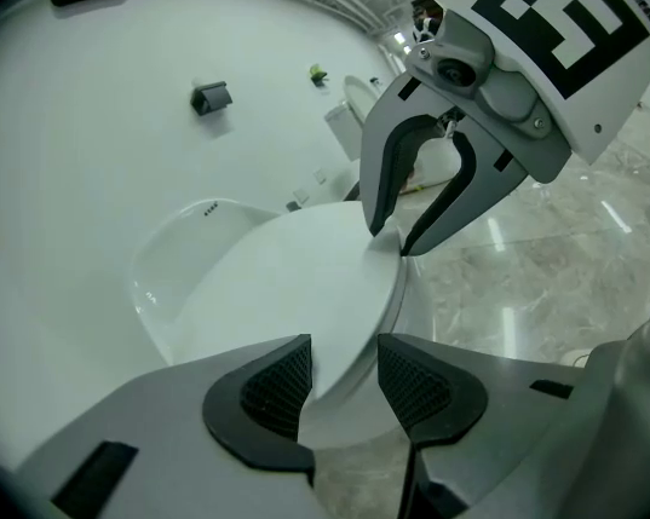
How far off is the spot at pixel [373, 102] from whoever took this picture, in centimeters? -> about 94.8 cm
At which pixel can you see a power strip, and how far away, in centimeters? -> not in frame
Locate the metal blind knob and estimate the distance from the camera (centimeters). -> not visible
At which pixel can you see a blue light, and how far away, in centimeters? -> blue light not visible
how far away is the spot at pixel [368, 165] from the spot at pixel [341, 113]
[centimeters] -> about 105.9 cm
Locate the toilet bowl and estimate the distance from the camera (centimeters). -> [179, 264], 38.5 cm
